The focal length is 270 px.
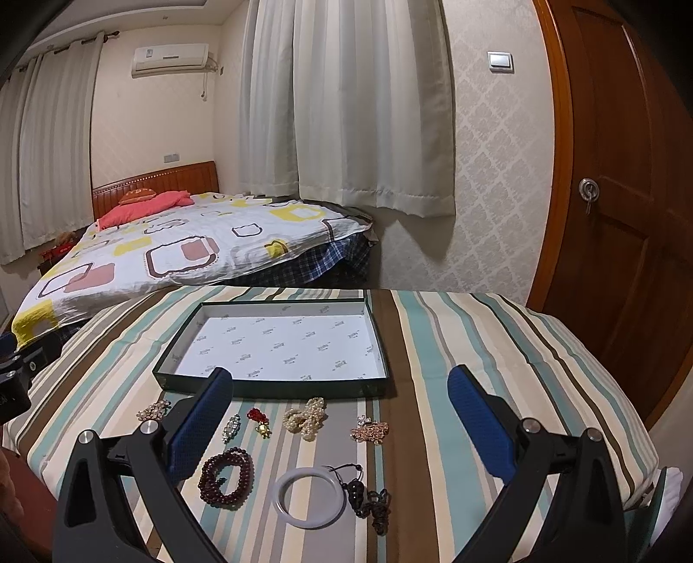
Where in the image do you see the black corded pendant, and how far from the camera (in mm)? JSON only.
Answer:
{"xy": [368, 502], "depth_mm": 197}

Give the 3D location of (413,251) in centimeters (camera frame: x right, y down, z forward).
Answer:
(30.7, -18.5, 104.3)

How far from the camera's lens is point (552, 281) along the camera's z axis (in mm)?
649

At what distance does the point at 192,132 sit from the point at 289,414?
2969 mm

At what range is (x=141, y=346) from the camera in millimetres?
394

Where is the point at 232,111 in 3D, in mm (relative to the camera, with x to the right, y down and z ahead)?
(-969, -1710, 1861)

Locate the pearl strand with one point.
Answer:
(305, 416)

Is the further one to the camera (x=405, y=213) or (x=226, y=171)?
(x=226, y=171)

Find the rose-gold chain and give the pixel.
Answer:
(370, 429)

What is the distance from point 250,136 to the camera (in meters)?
1.421

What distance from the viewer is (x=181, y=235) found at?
0.903 meters

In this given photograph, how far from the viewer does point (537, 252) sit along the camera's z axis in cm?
66.8

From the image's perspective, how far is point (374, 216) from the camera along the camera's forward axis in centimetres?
112.1

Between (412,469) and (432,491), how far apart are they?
3.6cm

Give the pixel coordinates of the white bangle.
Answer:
(309, 497)

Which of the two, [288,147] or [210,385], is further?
[288,147]

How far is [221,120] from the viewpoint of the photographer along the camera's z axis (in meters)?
2.040

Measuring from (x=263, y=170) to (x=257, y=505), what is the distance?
1623 mm

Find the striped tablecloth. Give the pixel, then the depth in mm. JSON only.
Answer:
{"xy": [455, 354], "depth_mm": 396}

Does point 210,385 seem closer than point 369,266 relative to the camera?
Yes

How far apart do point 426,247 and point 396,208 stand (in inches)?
7.59

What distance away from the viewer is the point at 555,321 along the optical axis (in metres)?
0.469
